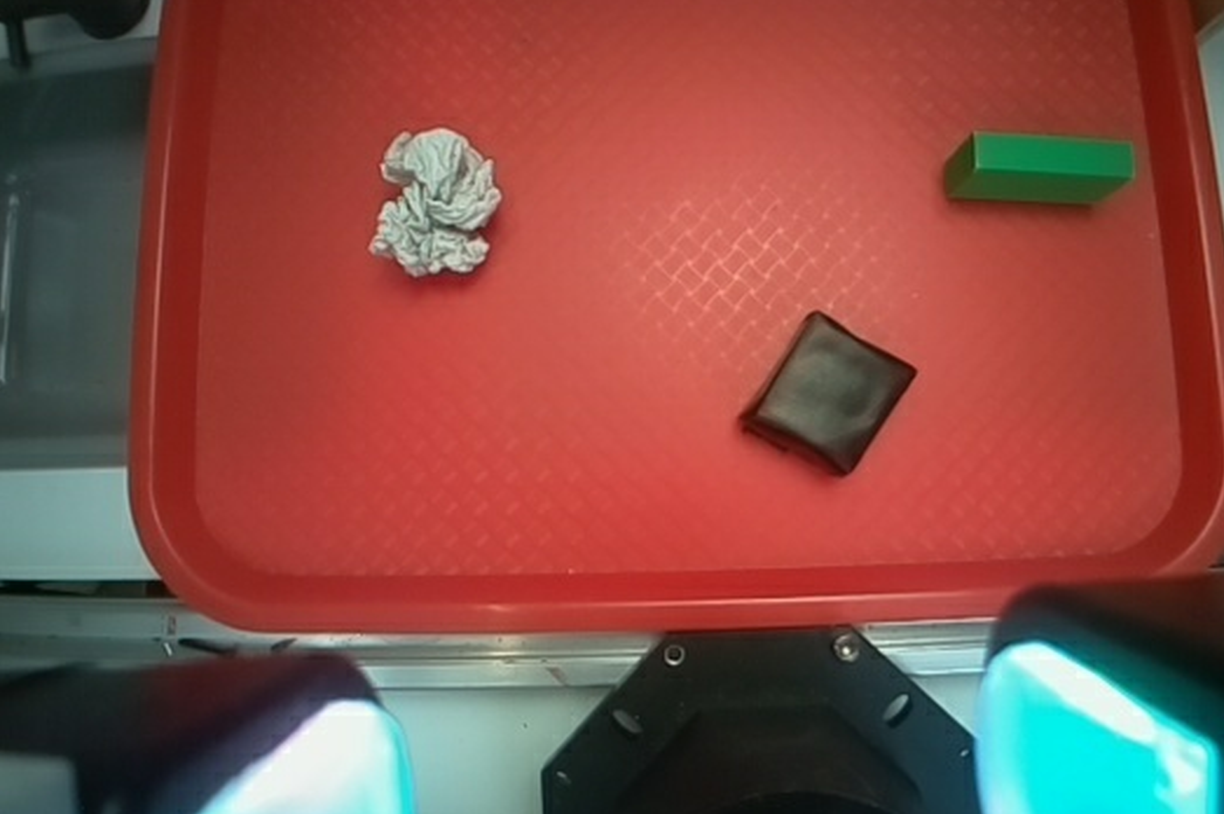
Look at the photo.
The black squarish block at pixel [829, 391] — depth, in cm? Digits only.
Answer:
27
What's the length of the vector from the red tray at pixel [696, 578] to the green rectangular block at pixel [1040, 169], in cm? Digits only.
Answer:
20
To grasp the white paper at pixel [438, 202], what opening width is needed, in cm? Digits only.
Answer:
4
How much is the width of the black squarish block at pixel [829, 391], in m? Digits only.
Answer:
0.04
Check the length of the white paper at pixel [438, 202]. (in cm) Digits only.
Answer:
5
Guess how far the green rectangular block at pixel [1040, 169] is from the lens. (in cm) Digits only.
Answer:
28
